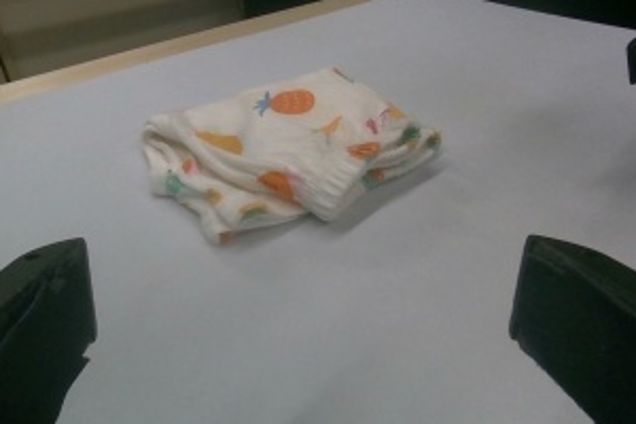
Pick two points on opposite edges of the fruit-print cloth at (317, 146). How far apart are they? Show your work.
Physical span ≈ 15.1 cm
Opposite edges: (152, 192), (412, 121)
Span in the image = √((412 − 152)² + (192 − 121)²) = 270 px
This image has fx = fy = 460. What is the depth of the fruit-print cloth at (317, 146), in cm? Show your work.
Distance from the camera = focal length × physical span / span in the image = 460 × 15.1 / 270 = 25.7 cm
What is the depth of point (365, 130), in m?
0.28
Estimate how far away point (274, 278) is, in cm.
21.1
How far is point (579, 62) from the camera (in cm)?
39.8
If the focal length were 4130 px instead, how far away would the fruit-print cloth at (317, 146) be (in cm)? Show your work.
Distance from the camera = focal length × physical span / span in the image = 4130 × 15.1 / 270 = 231.0 cm
